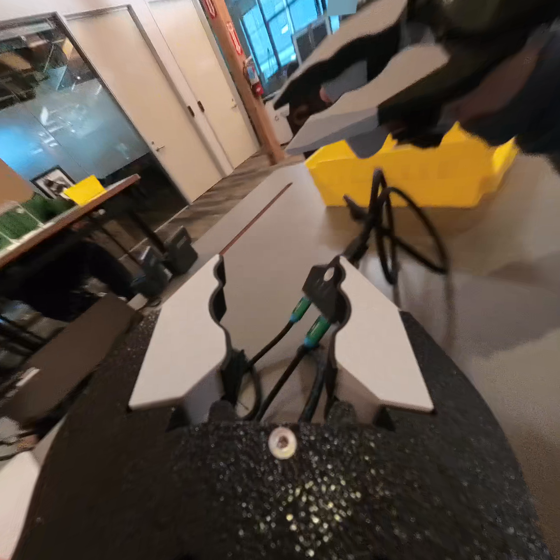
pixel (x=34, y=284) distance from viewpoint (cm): 140
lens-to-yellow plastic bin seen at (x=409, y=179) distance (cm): 36
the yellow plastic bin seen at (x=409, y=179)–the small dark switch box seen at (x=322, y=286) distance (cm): 25
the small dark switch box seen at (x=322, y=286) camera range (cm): 25
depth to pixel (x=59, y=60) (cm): 276
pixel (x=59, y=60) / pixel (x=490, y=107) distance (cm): 450
